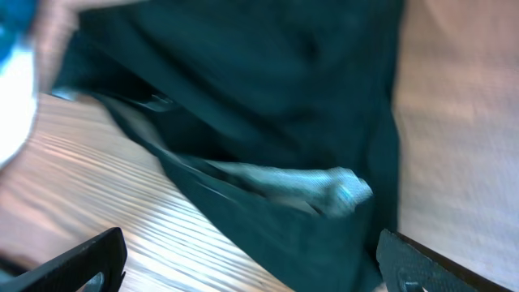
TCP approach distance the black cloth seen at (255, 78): 18.7 centimetres.
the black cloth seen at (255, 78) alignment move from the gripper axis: Left by 0.3 centimetres, up by 2.4 centimetres.
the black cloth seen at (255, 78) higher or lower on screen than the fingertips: Higher.
